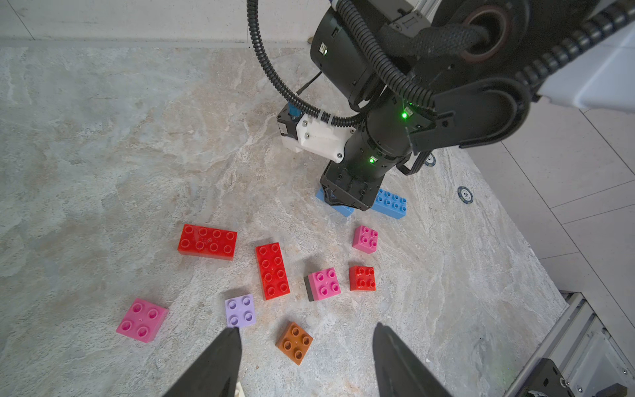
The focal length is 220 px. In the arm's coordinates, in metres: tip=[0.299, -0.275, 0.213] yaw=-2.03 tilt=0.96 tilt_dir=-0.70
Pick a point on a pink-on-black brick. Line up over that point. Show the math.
Pink-on-black brick: at (322, 283)
Where the gripper would land: (256, 327)
Offset right in the picture: about 0.078 m
Offset up in the picture: about 0.048 m
Picture right, in the arm's axes = (cos(yaw), sin(yaw)) = (cos(-2.03), sin(-2.03)) = (-0.443, -0.896)
Picture up, in the arm's axes = (-sin(yaw), cos(yaw)) = (0.896, -0.443)
Move = offset right * picture right + offset up * picture up = 0.078 * (-0.443, -0.896) + 0.048 * (0.896, -0.443) = (0.008, -0.091) m
New position = tip + move = (0.299, -0.275) + (0.008, -0.091) = (0.307, -0.366) m
Length of the move = sqrt(0.008^2 + (-0.091)^2) = 0.091 m
Lined up to begin with (within 0.02 m)? 0.091 >= 0.02, so no
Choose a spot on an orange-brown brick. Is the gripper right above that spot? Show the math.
Orange-brown brick: at (295, 342)
Where the gripper would land: (256, 327)
Offset right in the picture: about 0.044 m
Offset up in the picture: about -0.015 m
Picture right, in the arm's axes = (cos(yaw), sin(yaw)) = (cos(-2.03), sin(-2.03)) = (-0.443, -0.896)
Picture up, in the arm's axes = (-sin(yaw), cos(yaw)) = (0.896, -0.443)
Move = offset right * picture right + offset up * picture up = 0.044 * (-0.443, -0.896) + (-0.015) * (0.896, -0.443) = (-0.033, -0.033) m
New position = tip + move = (0.299, -0.275) + (-0.033, -0.033) = (0.266, -0.308) m
Length of the move = sqrt((-0.033)^2 + (-0.033)^2) = 0.047 m
Lined up (within 0.02 m)? 0.047 >= 0.02, so no
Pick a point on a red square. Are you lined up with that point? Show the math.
Red square: at (362, 278)
Where the gripper would land: (256, 327)
Offset right in the picture: about 0.142 m
Offset up in the picture: about 0.057 m
Picture right, in the arm's axes = (cos(yaw), sin(yaw)) = (cos(-2.03), sin(-2.03)) = (-0.443, -0.896)
Picture up, in the arm's axes = (-sin(yaw), cos(yaw)) = (0.896, -0.443)
Move = offset right * picture right + offset up * picture up = 0.142 * (-0.443, -0.896) + 0.057 * (0.896, -0.443) = (-0.012, -0.152) m
New position = tip + move = (0.299, -0.275) + (-0.012, -0.152) = (0.287, -0.427) m
Length of the move = sqrt((-0.012)^2 + (-0.152)^2) = 0.152 m
Lined up (within 0.02 m)? 0.152 >= 0.02, so no
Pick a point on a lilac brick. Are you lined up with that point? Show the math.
Lilac brick: at (240, 310)
Where the gripper would land: (256, 327)
Offset right in the picture: about -0.021 m
Offset up in the picture: about 0.016 m
Picture right, in the arm's axes = (cos(yaw), sin(yaw)) = (cos(-2.03), sin(-2.03)) = (-0.443, -0.896)
Picture up, in the arm's axes = (-sin(yaw), cos(yaw)) = (0.896, -0.443)
Move = offset right * picture right + offset up * picture up = -0.021 * (-0.443, -0.896) + 0.016 * (0.896, -0.443) = (0.024, 0.012) m
New position = tip + move = (0.299, -0.275) + (0.024, 0.012) = (0.323, -0.263) m
Length of the move = sqrt(0.024^2 + 0.012^2) = 0.027 m
Lined up (within 0.02 m)? 0.027 >= 0.02, so no
